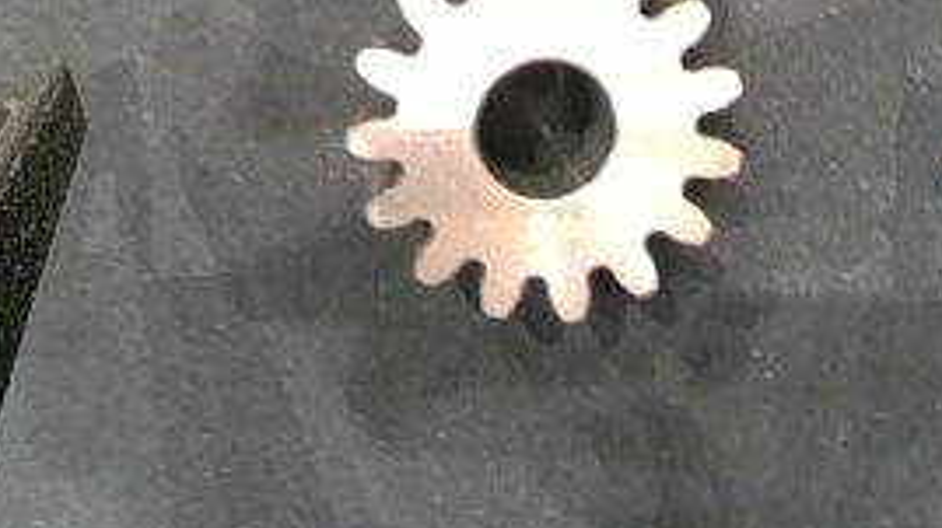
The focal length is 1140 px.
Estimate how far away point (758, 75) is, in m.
0.144
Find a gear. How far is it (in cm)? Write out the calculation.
Position in the image: (572, 208)
Edge pixels: (358, 124), (695, 124)
Size in the image = 695 − 358 = 337 px
True size ≈ 3.5 cm
Depth = focal length × true size / size in the image = 1140 × 3.5 / 337 = 11.8 cm
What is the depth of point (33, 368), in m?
0.151
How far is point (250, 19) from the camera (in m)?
0.143
